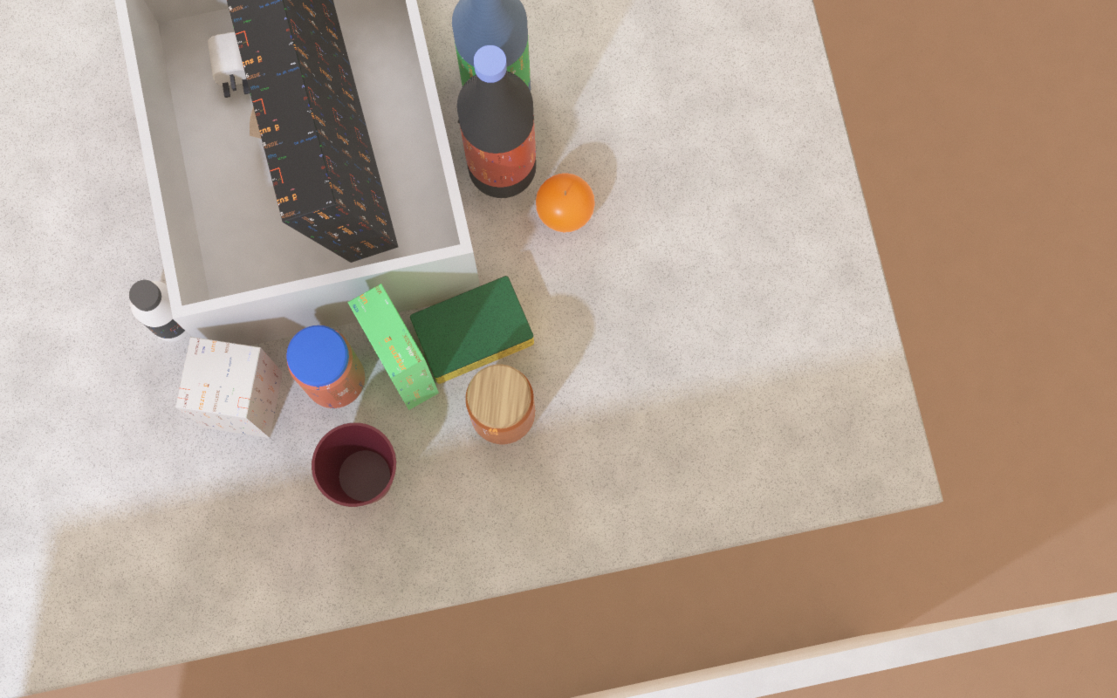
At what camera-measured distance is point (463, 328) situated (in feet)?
5.494

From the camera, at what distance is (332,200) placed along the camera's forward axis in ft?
4.807

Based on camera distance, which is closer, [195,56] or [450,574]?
[450,574]

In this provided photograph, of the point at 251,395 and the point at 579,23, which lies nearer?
the point at 251,395

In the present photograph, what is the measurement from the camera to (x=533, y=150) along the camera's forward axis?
5.491 ft

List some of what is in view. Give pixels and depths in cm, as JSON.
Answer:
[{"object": "bottle", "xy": [154, 310], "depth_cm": 161.6}, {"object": "jar", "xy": [325, 366], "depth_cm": 157.5}]

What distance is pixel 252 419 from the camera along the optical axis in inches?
62.76

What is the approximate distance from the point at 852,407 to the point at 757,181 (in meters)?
0.271

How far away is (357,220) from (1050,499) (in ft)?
4.255

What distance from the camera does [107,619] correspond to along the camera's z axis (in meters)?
1.652

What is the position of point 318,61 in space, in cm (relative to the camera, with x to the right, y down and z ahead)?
(-23.7, -28.4, 156.3)

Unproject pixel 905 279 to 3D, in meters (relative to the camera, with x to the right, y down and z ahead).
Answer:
(0.534, -0.107, 2.436)

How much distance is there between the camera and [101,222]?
1742mm

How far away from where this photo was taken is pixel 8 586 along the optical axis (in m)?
1.660

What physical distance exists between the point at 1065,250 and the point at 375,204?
1.275 meters

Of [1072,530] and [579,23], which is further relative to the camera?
[1072,530]

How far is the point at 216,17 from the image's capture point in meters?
1.789

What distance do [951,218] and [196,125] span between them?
4.030 ft
